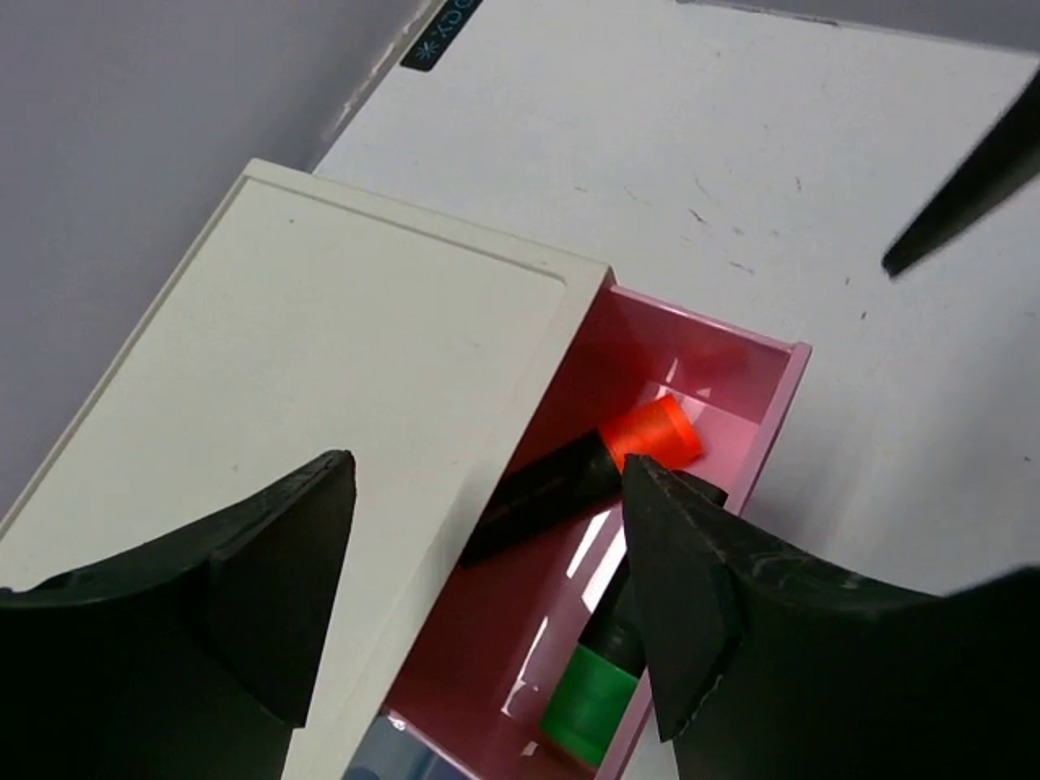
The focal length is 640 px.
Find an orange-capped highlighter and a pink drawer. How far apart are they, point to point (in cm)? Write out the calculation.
Orange-capped highlighter: at (569, 483), depth ≈ 24.7 cm
Pink drawer: at (478, 678), depth ≈ 24.0 cm
Difference across the image ≈ 8.1 cm
Depth difference = 24.7 - 24.0 = 0.7 cm
Straight-line distance = sqrt(difference across the image^2 + depth difference^2) = sqrt(8.1^2 + 0.7^2) = 8.1 cm
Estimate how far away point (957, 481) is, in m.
0.296
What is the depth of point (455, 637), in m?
0.247
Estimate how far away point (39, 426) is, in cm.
43.6
